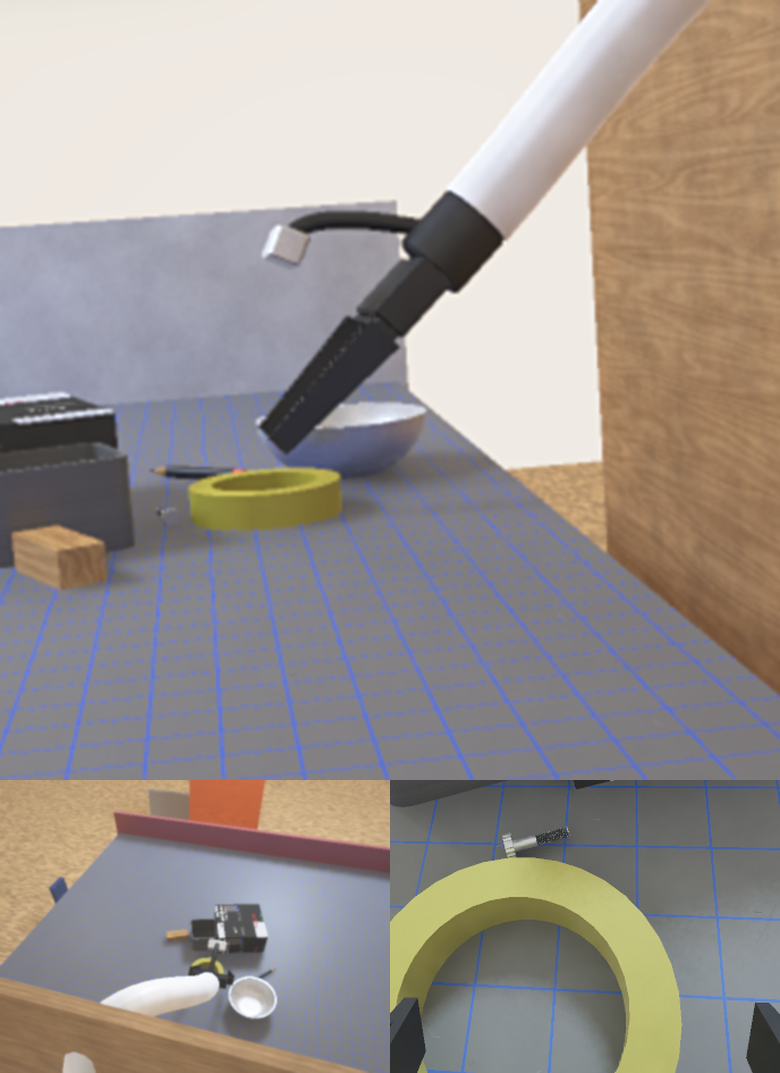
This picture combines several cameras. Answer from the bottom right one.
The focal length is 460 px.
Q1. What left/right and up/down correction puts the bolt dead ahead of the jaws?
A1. left 22 mm, up 23 mm

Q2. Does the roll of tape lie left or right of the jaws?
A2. left

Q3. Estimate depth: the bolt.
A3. 192 mm

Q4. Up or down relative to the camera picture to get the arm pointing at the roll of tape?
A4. up

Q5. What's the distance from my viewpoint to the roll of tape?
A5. 165 mm

